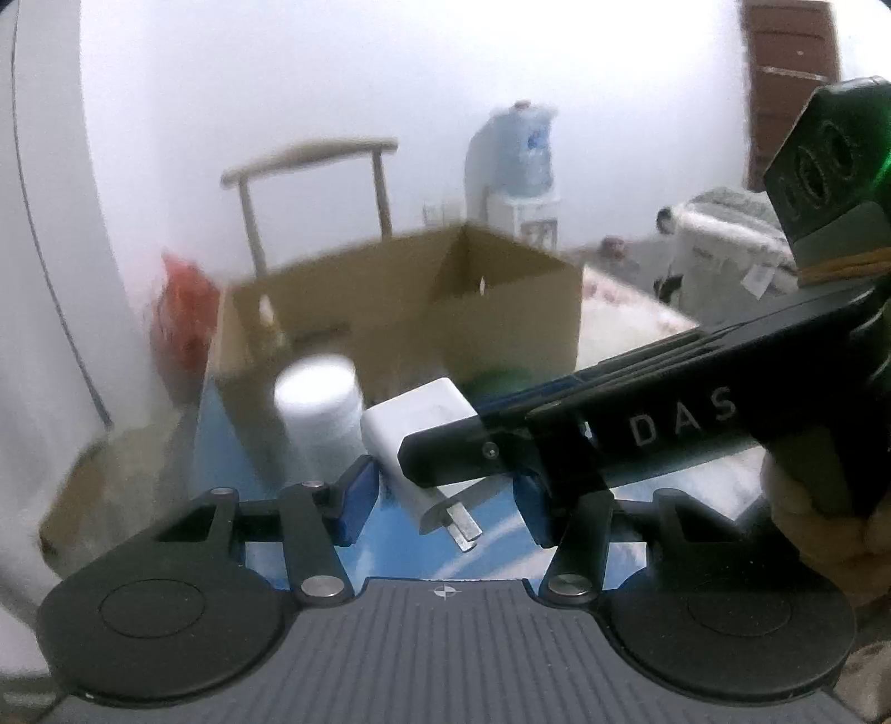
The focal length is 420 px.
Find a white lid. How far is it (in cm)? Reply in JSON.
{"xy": [317, 395], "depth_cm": 24.1}
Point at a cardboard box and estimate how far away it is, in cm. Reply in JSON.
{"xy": [459, 302], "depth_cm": 30.3}
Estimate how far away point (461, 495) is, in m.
0.128
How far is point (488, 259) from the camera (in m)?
0.481
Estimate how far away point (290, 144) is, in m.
1.397
